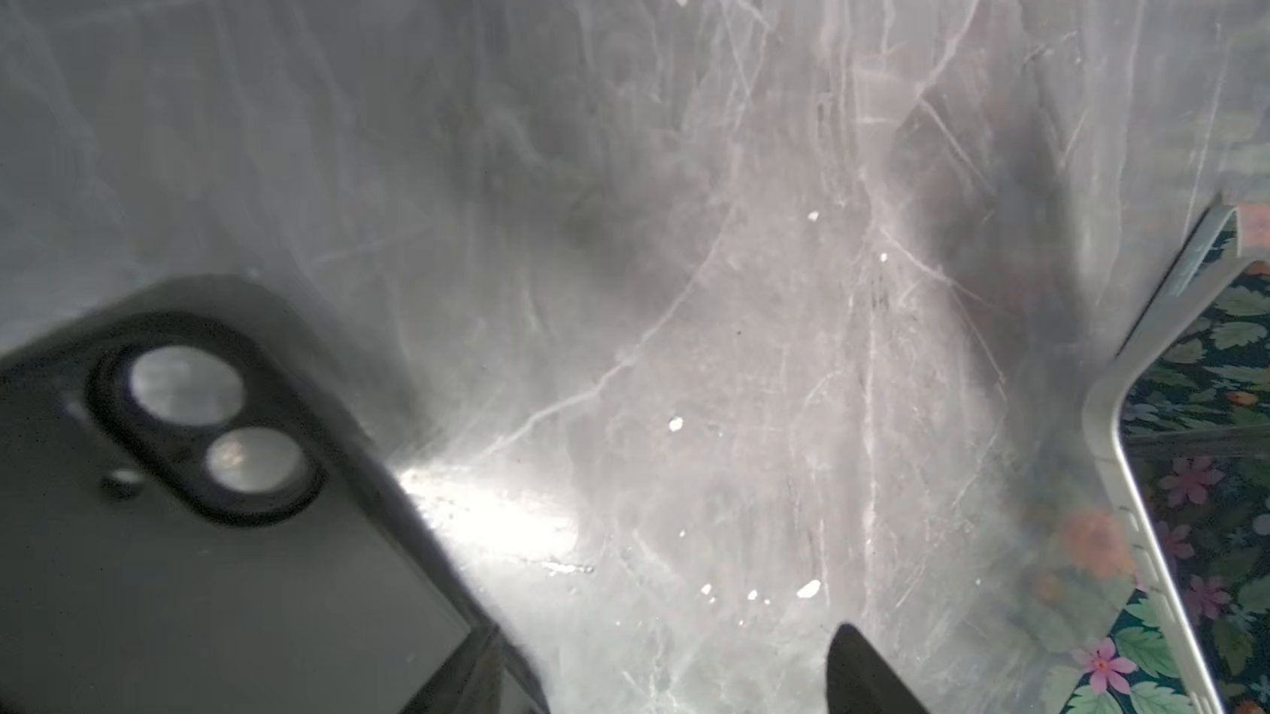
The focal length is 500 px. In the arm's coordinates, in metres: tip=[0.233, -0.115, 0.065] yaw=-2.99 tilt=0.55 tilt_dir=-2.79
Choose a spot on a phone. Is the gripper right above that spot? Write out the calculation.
Phone: pixel (224, 608)
Going straight down, the gripper lands at: (559, 499)
Gap right in the picture: about -0.073 m
Gap up in the picture: about 0.000 m
Picture right, in the arm's axes = (cos(yaw), sin(yaw)) = (cos(-2.99), sin(-2.99)) = (-0.989, -0.151)
Picture up, in the arm's axes = (-sin(yaw), cos(yaw)) = (0.151, -0.989)
Move = gap right * picture right + gap up * picture up = -0.073 * (-0.989, -0.151) + 0.000 * (0.151, -0.989) = (0.072, 0.011) m
Target = tip + move = (0.233, -0.115) + (0.072, 0.011) = (0.305, -0.104) m
Distance to move = sqrt(0.072^2 + 0.011^2) = 0.073 m
Lined up (within 0.02 m)? 0.073 >= 0.02, so no
